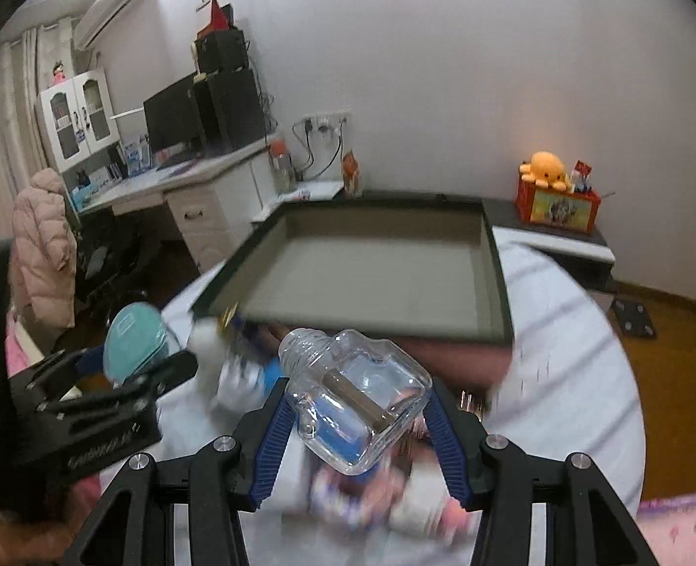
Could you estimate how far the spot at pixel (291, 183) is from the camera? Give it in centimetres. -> The spot at pixel (291, 183) sits about 139.9 centimetres away.
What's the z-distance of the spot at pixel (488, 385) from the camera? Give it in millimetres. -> Its depth is about 211 millimetres.
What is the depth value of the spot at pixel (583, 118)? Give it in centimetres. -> About 82.7 centimetres.
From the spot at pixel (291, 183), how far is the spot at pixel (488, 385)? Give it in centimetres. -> I'd say 136.8 centimetres.
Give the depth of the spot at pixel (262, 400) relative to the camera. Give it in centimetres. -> Approximately 20.0 centimetres.
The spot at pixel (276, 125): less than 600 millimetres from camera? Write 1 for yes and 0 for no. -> 0
